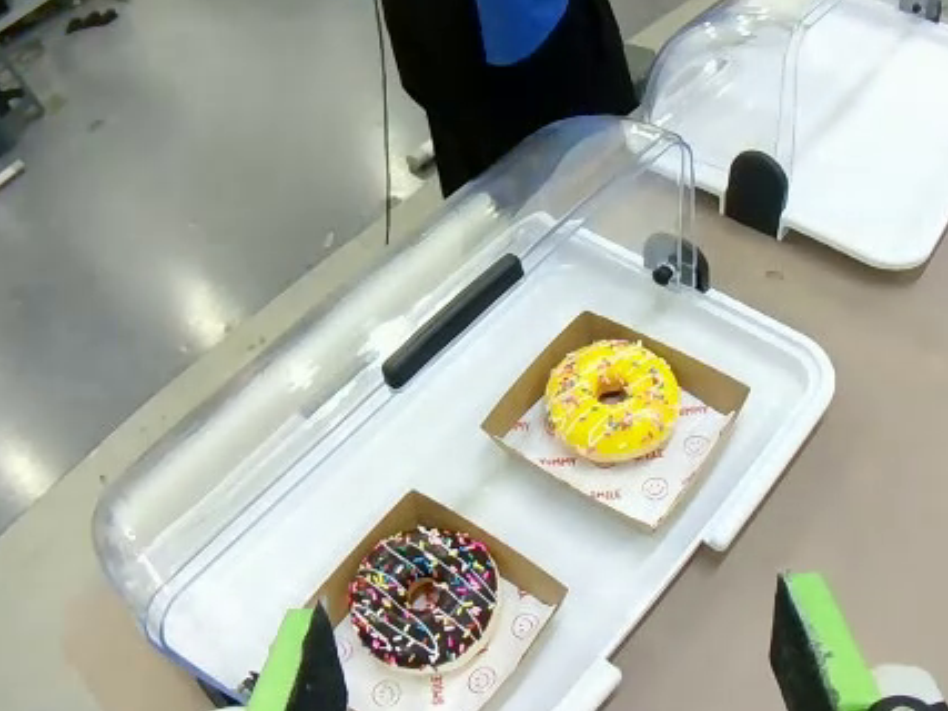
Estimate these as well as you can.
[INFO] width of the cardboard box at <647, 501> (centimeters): 14
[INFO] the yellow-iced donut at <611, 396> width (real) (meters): 0.09
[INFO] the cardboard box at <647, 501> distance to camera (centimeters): 52
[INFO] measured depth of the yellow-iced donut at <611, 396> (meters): 0.56
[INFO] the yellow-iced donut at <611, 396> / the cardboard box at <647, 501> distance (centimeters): 8
